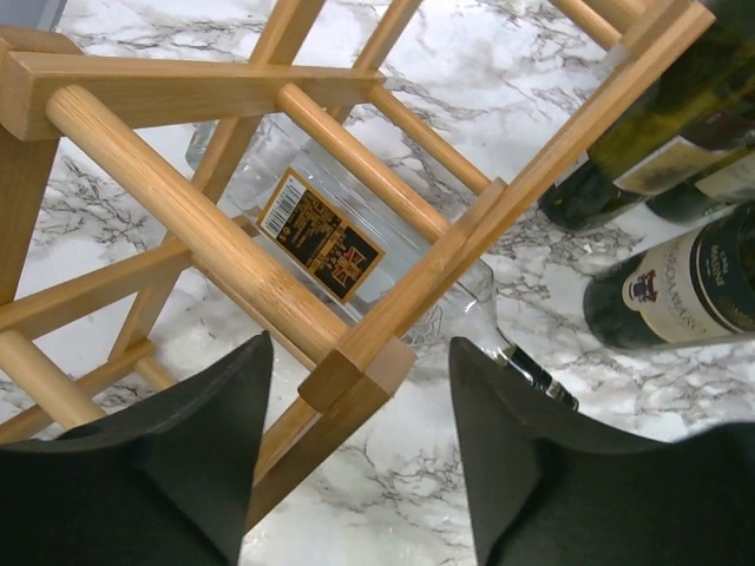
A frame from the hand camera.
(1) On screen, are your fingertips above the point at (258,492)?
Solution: Yes.
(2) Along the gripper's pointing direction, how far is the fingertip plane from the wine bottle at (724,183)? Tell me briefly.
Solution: 19.7 centimeters along the approach axis.
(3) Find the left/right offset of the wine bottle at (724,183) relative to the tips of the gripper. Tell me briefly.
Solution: Looks like 26.2 centimeters right.
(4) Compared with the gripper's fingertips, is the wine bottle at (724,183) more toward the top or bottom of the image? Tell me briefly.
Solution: The wine bottle at (724,183) is nearer the top of the image than the gripper's fingertips.
